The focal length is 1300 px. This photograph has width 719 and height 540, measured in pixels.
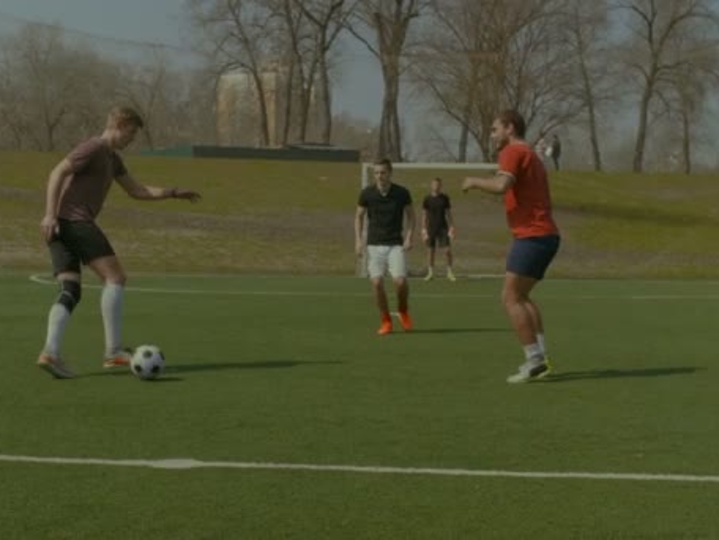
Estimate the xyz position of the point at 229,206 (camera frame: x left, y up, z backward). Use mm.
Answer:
(4244, 2083, -42353)

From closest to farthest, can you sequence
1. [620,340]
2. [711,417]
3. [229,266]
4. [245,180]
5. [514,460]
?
[514,460]
[711,417]
[620,340]
[229,266]
[245,180]

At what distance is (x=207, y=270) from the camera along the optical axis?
98.8 ft

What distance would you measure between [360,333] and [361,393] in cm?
451

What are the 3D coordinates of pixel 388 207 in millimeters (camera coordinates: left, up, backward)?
(-317, 677, -14130)

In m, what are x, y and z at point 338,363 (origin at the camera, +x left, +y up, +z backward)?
(0.17, -0.77, -10.61)

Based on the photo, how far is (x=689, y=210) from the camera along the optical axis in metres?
47.3

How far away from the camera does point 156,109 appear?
7261 cm

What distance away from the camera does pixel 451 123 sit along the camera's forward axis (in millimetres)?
54775

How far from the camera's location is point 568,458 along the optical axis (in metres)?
6.60

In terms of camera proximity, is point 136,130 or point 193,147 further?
point 193,147

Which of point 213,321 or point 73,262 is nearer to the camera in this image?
point 73,262

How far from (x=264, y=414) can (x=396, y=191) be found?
666cm

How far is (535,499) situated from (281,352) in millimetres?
5910

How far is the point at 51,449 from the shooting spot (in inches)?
262

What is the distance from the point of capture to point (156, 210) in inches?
1636

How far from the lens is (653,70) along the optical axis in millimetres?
62632

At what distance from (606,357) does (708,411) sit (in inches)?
127

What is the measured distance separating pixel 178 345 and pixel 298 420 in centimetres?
454

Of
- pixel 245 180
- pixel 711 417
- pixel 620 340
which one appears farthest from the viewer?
pixel 245 180

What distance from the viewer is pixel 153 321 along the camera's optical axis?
1457 centimetres

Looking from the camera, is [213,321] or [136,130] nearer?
[136,130]

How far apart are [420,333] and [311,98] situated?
5003 cm
